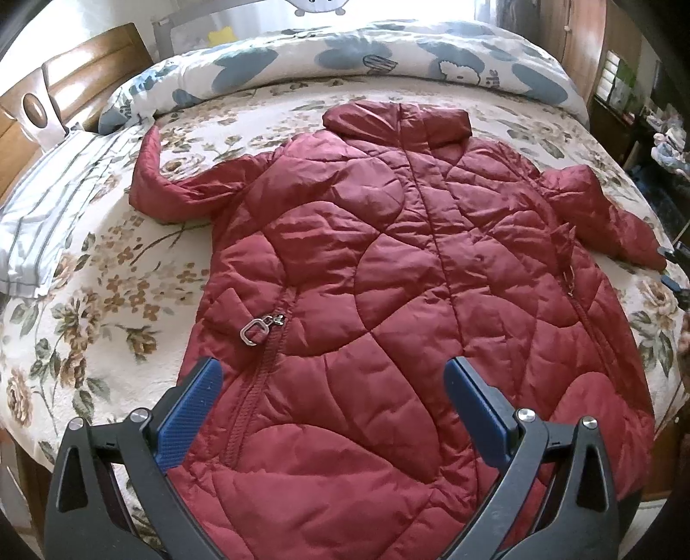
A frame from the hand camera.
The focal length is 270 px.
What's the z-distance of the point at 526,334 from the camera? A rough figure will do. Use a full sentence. The point at 526,334 sits 19 cm from the camera.
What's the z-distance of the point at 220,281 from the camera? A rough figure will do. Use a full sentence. The point at 220,281 sits 23 cm from the camera.
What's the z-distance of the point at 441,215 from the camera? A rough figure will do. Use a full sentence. The point at 441,215 sits 27 cm from the camera.
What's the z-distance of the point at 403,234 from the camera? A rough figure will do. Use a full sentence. The point at 403,234 sits 26 cm from the camera.
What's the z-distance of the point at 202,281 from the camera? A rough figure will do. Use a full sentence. The point at 202,281 sits 29 cm from the camera.
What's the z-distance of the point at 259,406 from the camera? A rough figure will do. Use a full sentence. The point at 259,406 sits 18 cm from the camera.
